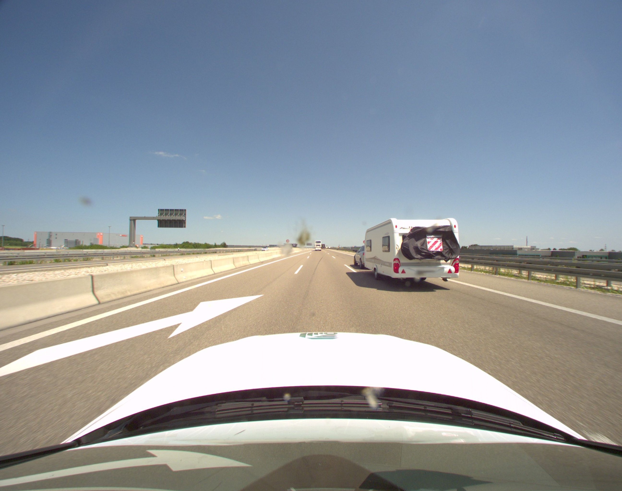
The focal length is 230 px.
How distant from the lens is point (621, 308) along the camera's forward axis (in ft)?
18.4

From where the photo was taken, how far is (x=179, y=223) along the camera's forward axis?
49272mm

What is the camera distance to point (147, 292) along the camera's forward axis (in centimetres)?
798

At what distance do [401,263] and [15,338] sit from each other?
8468 mm

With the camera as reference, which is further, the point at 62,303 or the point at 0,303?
the point at 62,303

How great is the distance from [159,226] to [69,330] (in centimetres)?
5340

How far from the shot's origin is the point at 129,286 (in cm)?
749

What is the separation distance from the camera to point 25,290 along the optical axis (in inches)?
193

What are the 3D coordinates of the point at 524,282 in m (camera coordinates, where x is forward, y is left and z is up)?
(9.60, -8.63, -1.57)

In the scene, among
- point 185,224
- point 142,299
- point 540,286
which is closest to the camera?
point 142,299

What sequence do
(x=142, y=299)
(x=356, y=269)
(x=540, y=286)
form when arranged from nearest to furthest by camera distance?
1. (x=142, y=299)
2. (x=540, y=286)
3. (x=356, y=269)

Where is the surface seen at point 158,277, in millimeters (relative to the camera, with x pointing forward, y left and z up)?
(8925, 6033, -1281)

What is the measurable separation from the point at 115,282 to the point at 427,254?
30.3 feet

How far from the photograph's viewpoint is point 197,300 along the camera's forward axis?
21.9ft

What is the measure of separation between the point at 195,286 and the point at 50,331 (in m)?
4.84

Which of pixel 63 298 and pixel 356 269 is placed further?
pixel 356 269

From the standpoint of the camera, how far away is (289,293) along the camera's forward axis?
7.51m

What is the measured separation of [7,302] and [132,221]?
55.1 meters

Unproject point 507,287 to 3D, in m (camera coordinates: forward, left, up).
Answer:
(8.54, -7.06, -1.56)

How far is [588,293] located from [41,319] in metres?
14.6

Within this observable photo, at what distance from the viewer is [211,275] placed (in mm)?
12593

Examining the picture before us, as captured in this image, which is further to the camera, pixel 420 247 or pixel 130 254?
pixel 130 254

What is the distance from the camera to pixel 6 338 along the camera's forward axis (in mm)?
3887
